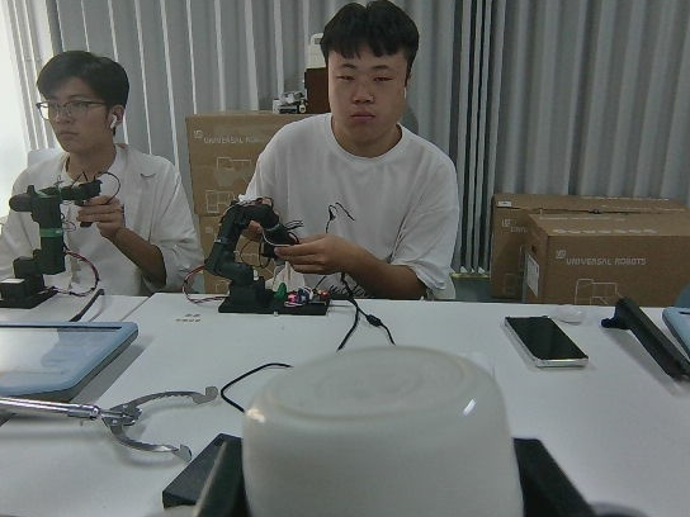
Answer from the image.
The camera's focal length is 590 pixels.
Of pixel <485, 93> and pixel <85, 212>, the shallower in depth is pixel <85, 212>.
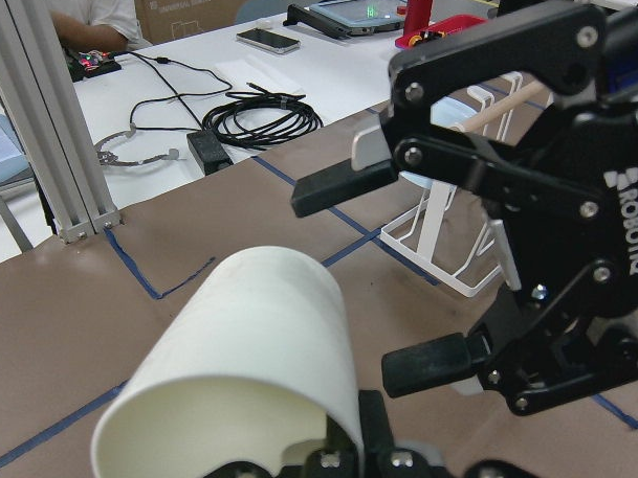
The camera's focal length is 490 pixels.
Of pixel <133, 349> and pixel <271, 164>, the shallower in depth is pixel <133, 349>.
